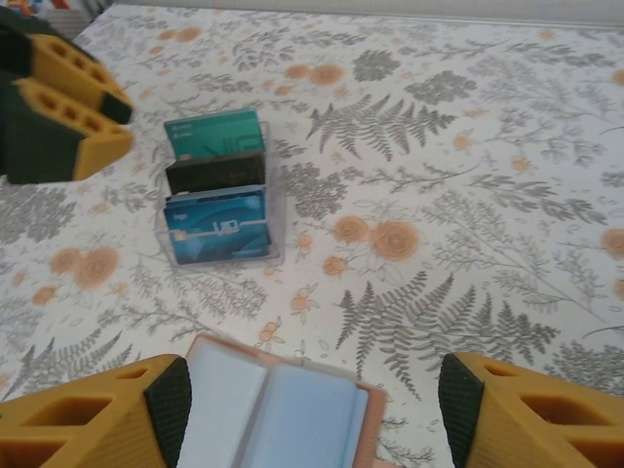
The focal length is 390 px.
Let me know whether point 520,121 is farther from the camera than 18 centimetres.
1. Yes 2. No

1

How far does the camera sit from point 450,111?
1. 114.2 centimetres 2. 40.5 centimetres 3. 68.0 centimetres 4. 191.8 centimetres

2

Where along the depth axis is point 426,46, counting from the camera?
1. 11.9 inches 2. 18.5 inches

2

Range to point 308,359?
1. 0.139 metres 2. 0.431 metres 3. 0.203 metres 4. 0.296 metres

4

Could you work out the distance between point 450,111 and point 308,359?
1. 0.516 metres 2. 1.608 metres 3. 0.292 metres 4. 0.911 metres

3

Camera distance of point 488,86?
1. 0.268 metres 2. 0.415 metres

2

